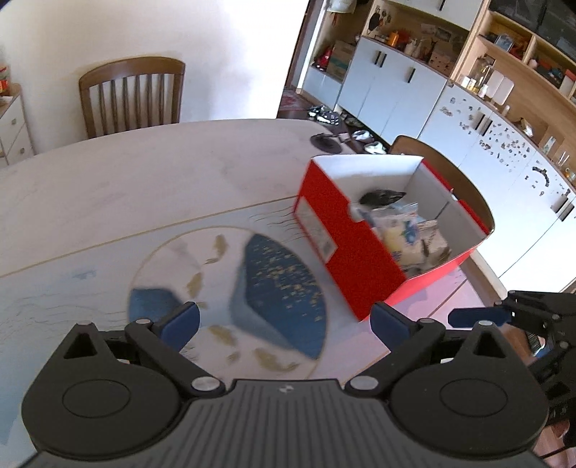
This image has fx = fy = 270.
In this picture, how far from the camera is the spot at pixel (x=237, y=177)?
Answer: 46.9 centimetres
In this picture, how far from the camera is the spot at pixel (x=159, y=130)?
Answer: 51.6 centimetres
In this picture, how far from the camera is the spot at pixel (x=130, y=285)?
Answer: 29.3 centimetres
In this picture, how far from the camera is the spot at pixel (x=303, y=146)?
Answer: 59.9 centimetres
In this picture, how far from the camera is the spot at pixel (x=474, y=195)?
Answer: 68.8 centimetres
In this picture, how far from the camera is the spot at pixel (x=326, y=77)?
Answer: 253.6 centimetres
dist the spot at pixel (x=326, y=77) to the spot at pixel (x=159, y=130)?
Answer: 263.2 centimetres
